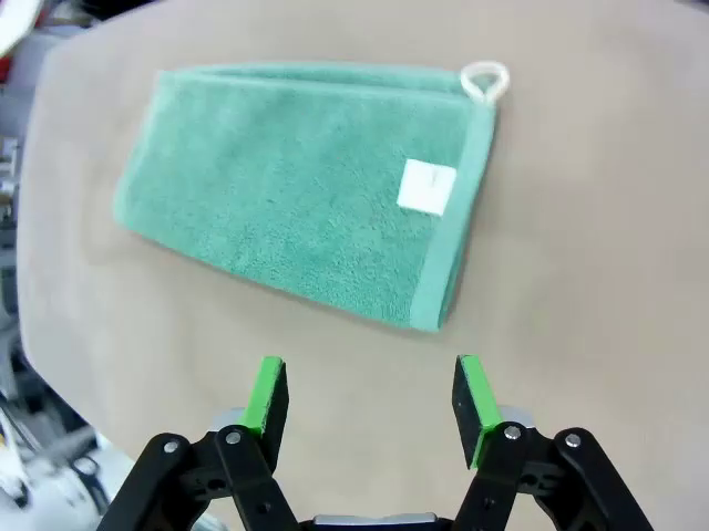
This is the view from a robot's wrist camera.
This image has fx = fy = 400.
Q: Which is narrower when measured in real life, the sea-green towel @ (x=264, y=172) or the white loop tag?
A: The white loop tag
Q: Is the width of the small white label under 3 in? Reply YES or NO.
A: YES
Q: Horizontally, relative to the small white label, is the sea-green towel @ (x=264, y=172) left or right in the picture?
A: Left
Q: The sea-green towel @ (x=264, y=172) doesn't move. Which way, right or left, does the white loop tag need to travel in the image to reach it?
A: Left
Q: vertically in the picture, does the white loop tag go down or up to reach the sea-green towel @ (x=264, y=172)?
A: Down
